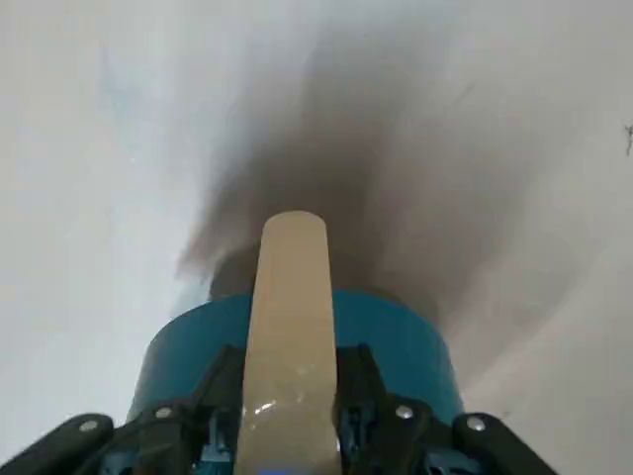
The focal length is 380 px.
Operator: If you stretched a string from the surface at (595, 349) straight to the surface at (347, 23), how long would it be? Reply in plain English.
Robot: About 0.351 m apart.
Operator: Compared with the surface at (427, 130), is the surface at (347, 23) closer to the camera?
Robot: Yep
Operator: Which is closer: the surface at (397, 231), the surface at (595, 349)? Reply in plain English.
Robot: The surface at (397, 231), it seems.
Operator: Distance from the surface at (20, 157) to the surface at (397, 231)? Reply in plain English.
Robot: 0.242 m
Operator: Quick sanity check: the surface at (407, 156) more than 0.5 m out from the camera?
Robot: Nope
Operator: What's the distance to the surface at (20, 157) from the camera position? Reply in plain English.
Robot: Looks like 0.229 m.
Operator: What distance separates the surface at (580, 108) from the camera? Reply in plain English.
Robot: The surface at (580, 108) sits about 0.225 m away.
